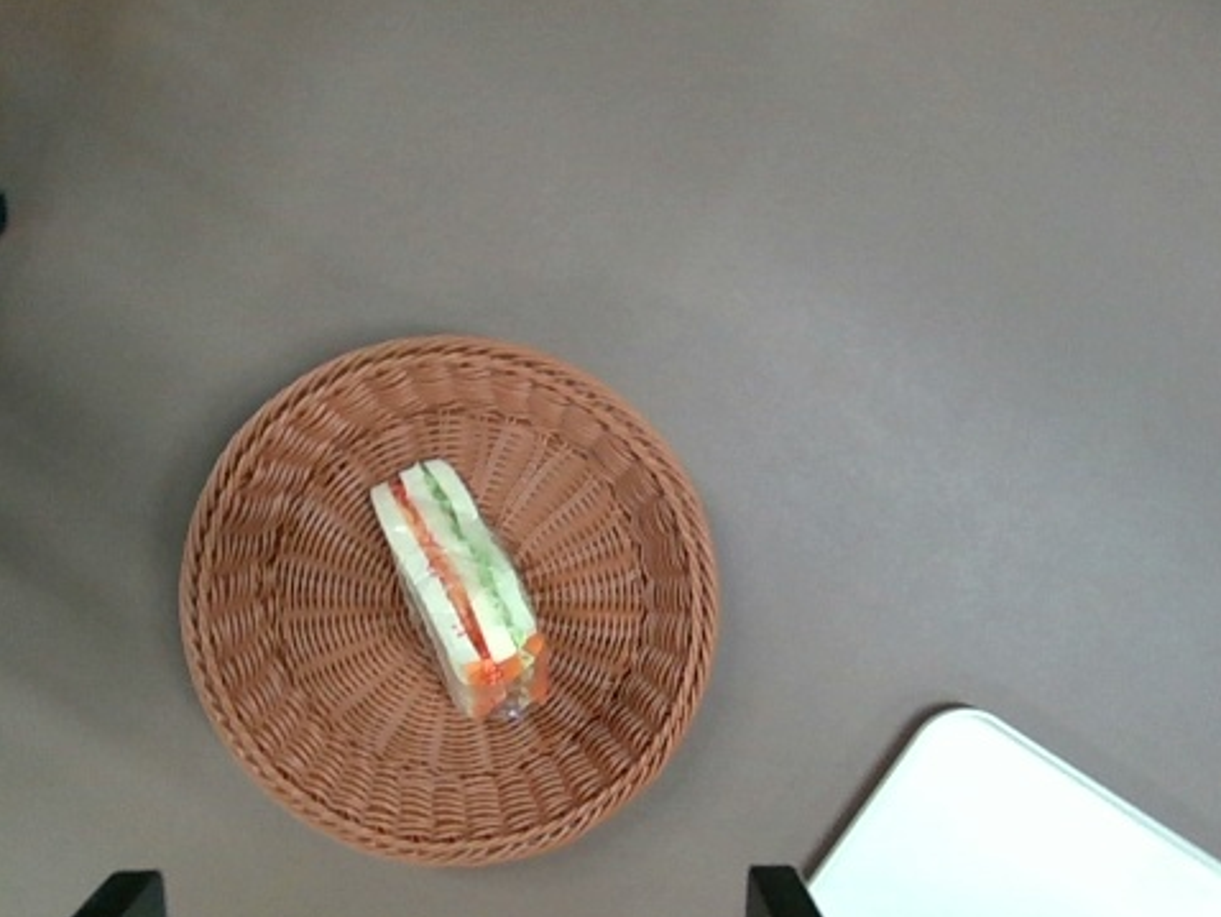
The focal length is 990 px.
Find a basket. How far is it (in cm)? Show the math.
Position in the image: (302, 747)
Edge pixels: (180, 601), (716, 601)
Span in the image = 716 - 180 = 536 px
True span ≈ 29.1 cm
Distance from the camera = focal length · true span / span in the image = 990 · 29.1 / 536 = 53.7 cm
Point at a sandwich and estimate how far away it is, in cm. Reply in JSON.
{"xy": [461, 588], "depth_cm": 48.9}
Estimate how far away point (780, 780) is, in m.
0.61
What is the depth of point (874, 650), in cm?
60.3
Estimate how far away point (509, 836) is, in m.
0.56
